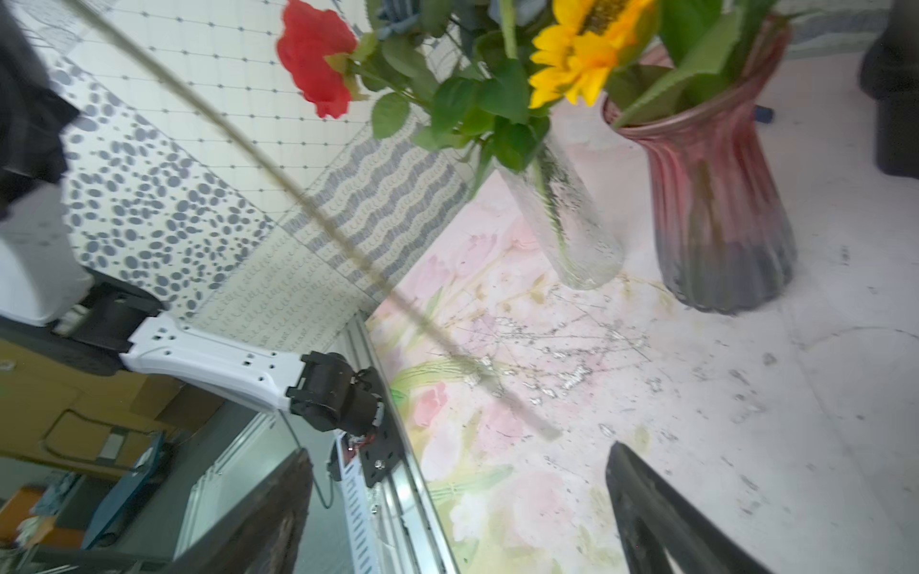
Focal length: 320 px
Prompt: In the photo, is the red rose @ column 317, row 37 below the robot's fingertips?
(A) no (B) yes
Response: (A)

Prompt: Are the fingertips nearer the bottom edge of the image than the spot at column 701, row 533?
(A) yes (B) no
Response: (B)

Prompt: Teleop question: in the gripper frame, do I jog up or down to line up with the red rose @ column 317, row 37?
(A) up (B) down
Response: (A)

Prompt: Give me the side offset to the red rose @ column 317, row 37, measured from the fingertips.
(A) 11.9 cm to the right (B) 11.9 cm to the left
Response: (B)

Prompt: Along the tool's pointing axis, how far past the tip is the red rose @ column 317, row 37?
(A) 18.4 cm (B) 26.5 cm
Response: (B)

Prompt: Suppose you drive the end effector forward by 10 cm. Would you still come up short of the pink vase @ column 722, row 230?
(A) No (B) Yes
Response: (B)

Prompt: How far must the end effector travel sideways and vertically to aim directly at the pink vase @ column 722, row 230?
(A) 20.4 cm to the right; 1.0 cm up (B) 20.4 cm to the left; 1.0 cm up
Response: (A)

